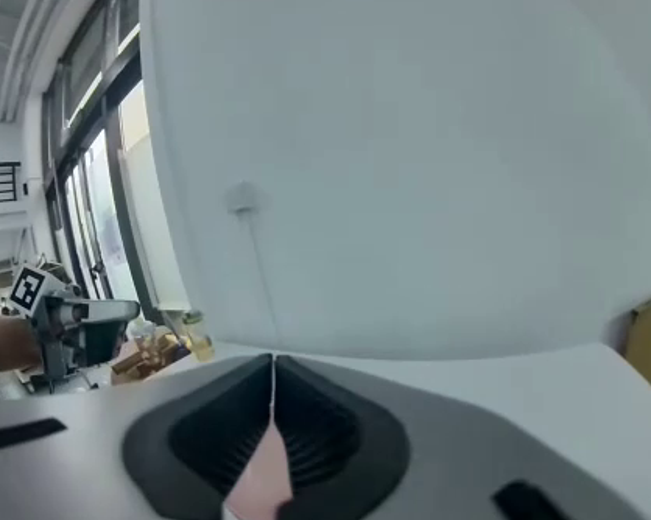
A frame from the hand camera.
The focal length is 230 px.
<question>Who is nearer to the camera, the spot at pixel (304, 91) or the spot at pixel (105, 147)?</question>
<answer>spot at pixel (304, 91)</answer>
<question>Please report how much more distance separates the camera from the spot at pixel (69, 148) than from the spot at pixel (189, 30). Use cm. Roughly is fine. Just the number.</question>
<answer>77</answer>
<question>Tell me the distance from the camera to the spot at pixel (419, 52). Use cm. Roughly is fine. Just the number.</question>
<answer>46</answer>
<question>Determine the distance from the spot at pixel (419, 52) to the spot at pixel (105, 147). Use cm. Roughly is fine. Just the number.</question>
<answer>204</answer>
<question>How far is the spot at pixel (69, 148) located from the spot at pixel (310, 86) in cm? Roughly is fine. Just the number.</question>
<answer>269</answer>
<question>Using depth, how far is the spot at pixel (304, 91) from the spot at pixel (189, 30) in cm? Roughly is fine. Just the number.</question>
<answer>63</answer>
